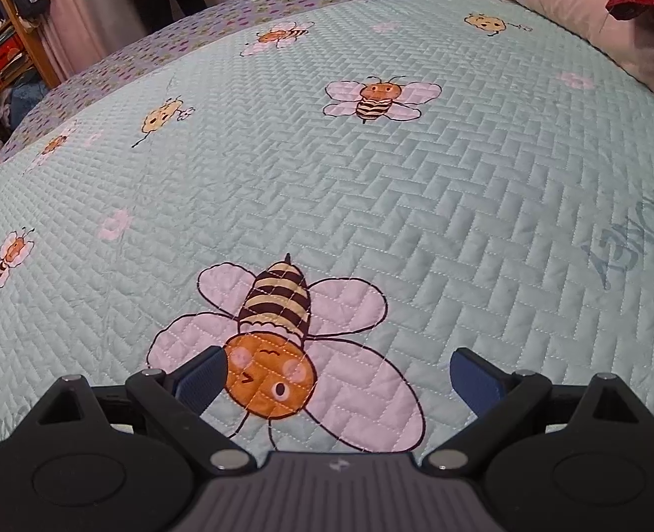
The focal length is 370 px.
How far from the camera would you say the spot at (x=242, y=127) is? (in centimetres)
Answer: 43.0 cm.
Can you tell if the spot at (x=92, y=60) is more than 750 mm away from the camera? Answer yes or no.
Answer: Yes.
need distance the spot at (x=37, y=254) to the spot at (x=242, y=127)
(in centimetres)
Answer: 33.3 cm.
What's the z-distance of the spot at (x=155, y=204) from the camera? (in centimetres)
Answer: 37.7 cm.
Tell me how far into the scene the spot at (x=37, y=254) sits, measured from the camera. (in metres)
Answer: 0.395 m.
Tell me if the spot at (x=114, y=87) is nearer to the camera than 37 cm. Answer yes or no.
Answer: No.
